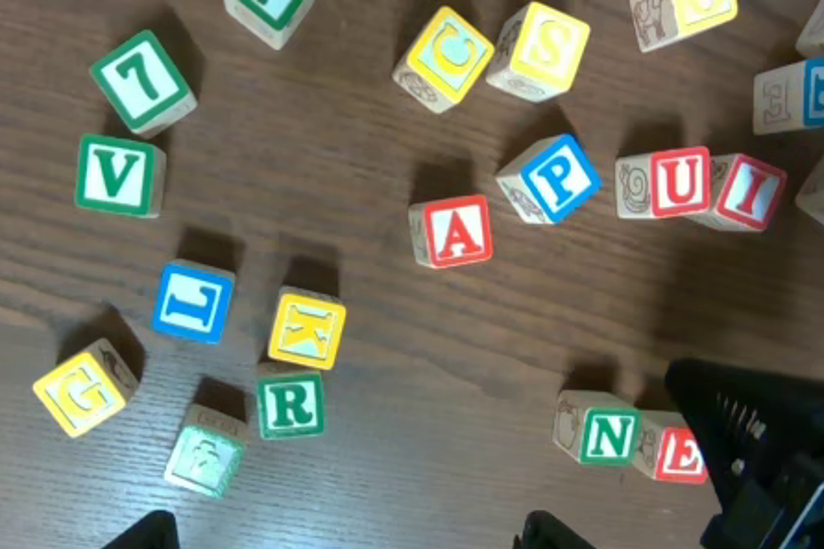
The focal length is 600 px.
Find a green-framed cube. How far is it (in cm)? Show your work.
Position in the image: (122, 165)
Edge pixels: (78, 170), (162, 182)
Size in pixels = √((162 - 78)² + (182 - 170)²) = 85 px
True size ≈ 3.4 cm
Distance = focal length · true size / size in pixels = 600 · 3.4 / 85 = 24.0 cm
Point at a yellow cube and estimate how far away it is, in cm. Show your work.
Position in the image: (311, 313)
Edge pixels: (300, 365), (315, 293)
Size in pixels = √((315 - 300)² + (365 - 293)²) = 74 px
True size ≈ 3.3 cm
Distance = focal length · true size / size in pixels = 600 · 3.3 / 74 = 26.8 cm
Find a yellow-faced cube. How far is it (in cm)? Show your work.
Position in the image: (545, 36)
Edge pixels: (499, 38), (576, 69)
Size in pixels = √((576 - 499)² + (69 - 38)²) = 83 px
True size ≈ 3.7 cm
Distance = focal length · true size / size in pixels = 600 · 3.7 / 83 = 26.7 cm
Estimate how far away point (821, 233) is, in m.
0.328
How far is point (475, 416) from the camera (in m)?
0.323
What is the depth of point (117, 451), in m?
0.302
